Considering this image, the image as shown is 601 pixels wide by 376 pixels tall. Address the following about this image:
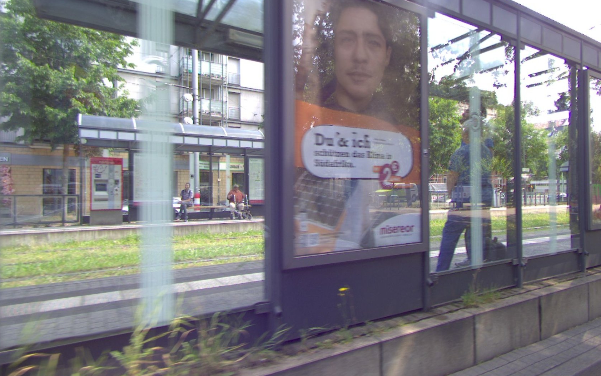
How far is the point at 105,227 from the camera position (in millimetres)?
9141

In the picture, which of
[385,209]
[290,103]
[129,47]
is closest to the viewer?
[129,47]

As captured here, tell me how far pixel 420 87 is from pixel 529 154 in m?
44.4

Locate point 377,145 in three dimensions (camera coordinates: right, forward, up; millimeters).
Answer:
(565, 2622, 301)

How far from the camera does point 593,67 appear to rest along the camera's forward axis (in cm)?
455

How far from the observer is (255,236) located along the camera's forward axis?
9.55m

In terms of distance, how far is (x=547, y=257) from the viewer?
3990 millimetres

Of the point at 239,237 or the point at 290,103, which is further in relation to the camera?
the point at 239,237

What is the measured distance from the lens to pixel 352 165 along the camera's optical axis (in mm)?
2512

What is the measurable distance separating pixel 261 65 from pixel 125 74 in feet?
2.45

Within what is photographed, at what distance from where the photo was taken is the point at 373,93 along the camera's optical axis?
2.57 m

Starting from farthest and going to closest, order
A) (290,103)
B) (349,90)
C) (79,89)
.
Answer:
(79,89), (349,90), (290,103)

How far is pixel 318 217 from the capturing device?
2360 mm

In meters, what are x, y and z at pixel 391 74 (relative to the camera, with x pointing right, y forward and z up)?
(0.68, 2.67, 0.82)

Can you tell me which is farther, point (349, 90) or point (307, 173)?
point (349, 90)

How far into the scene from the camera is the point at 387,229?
270 centimetres

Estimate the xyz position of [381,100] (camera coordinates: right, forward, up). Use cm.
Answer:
(59, 259, 62)

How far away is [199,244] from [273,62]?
6.56m

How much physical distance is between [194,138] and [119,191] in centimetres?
286

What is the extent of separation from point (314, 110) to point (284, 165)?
0.44 meters

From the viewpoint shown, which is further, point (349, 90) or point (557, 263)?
point (557, 263)

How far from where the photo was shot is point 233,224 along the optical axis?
1098 centimetres

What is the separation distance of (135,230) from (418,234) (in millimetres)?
8643
